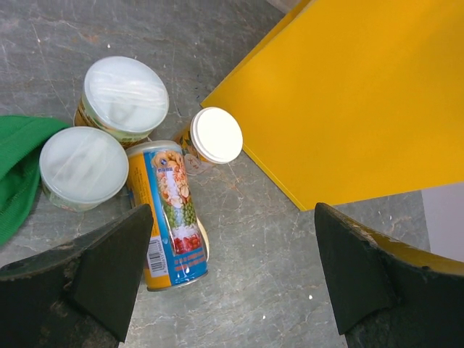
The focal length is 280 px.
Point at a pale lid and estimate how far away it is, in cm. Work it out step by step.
Location: (83, 162)
Opposite edges: (83, 127), (83, 202)
Apparent span = 202 - 127 = 75 px
Physical span ≈ 6.5 cm
Distance from the camera = focal length * physical span / apparent span = 280 * 6.5 / 75 = 24.3 cm
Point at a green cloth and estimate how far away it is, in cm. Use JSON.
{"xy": [23, 133], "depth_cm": 23.7}
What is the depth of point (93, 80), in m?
0.241
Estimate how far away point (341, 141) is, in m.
0.332
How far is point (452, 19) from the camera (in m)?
0.208
